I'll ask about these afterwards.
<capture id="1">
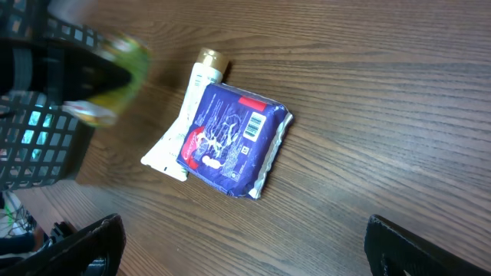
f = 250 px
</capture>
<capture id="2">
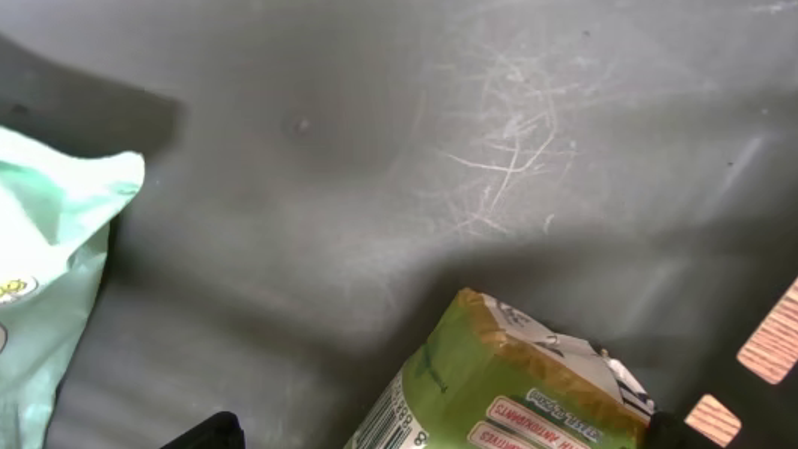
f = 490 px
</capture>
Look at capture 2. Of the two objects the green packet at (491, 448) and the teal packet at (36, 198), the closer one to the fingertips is the green packet.
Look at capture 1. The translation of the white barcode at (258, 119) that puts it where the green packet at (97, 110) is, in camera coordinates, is 20.4cm left, 1.2cm up and 1.6cm forward.
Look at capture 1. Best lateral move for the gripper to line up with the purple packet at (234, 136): left.
